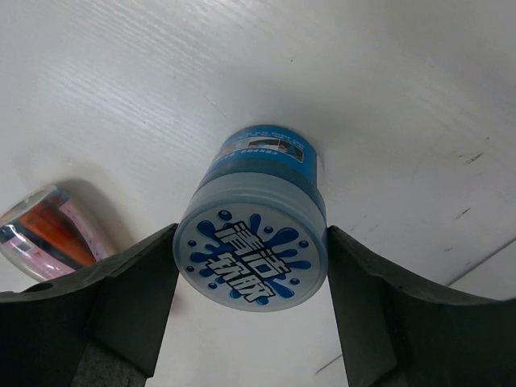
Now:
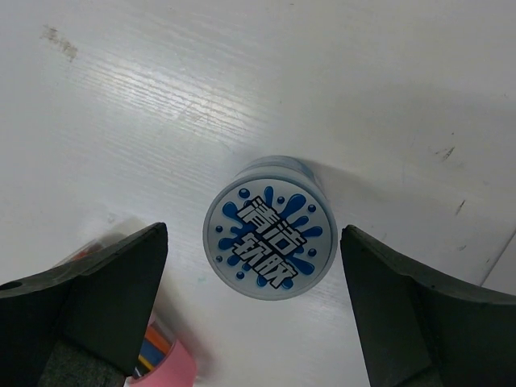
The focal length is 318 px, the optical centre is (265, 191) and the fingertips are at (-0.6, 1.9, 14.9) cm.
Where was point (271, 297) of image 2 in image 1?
[243, 307]
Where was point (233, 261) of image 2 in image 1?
[206, 273]
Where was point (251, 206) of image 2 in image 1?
[231, 229]
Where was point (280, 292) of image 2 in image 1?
[253, 306]
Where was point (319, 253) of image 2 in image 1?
[303, 283]
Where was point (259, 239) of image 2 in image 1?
[237, 260]
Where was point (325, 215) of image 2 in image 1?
[316, 251]
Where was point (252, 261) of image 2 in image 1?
[227, 277]
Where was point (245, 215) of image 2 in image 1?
[224, 236]
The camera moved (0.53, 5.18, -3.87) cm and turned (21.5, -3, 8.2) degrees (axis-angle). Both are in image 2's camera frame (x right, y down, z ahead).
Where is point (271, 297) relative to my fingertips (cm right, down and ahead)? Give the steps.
In image 1: (243, 307)
Lens distortion: small
Corrected for the turn = (243, 307) rotated by (-21.5, 3, -8.2) degrees = (287, 473)
Parallax in y = 473 - 297 = 176 px
Pixels from centre = 473 - 191 = 282 px
Depth = (focal length × move down - pixels from centre × move ahead) / parallax = (318 × 5.18 - 282 × (-3.87)) / 176 = (1647.24 - (-1091.34)) / 176 = 2738.58 / 176 = 15.6 cm
Right of the camera = (x - centre x) × depth / focal length = (271 - 265) × 15.6 / 318 = 0.3 cm
Down from the camera = (y - centre y) × depth / focal length = (297 - 191) × 15.6 / 318 = 5.2 cm
From the fingertips = (right, down, depth) - fingertips = (0.3, 5.2, 15.6) - (-0.6, 1.9, 14.9) = (0.9, 3.3, 0.7) cm
Between the fingers? no
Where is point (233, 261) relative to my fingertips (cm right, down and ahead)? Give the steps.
In image 1: (206, 273)
Lens distortion: small
Corrected for the turn = (206, 273) rotated by (-21.5, 3, -8.2) degrees = (237, 429)
Parallax in y = 429 - 261 = 168 px
Pixels from centre = 429 - 191 = 238 px
Depth = (focal length × move down - pixels from centre × move ahead) / parallax = (318 × 5.18 - 238 × (-3.87)) / 168 = (1647.24 - (-921.06)) / 168 = 2568.3 / 168 = 15.3 cm
Right of the camera = (x - centre x) × depth / focal length = (233 - 265) × 15.3 / 318 = -1.5 cm
Down from the camera = (y - centre y) × depth / focal length = (261 - 191) × 15.3 / 318 = 3.4 cm
From the fingertips = (right, down, depth) - fingertips = (-1.5, 3.4, 15.3) - (-0.6, 1.9, 14.9) = (-0.9, 1.5, 0.4) cm
Between the fingers? maybe
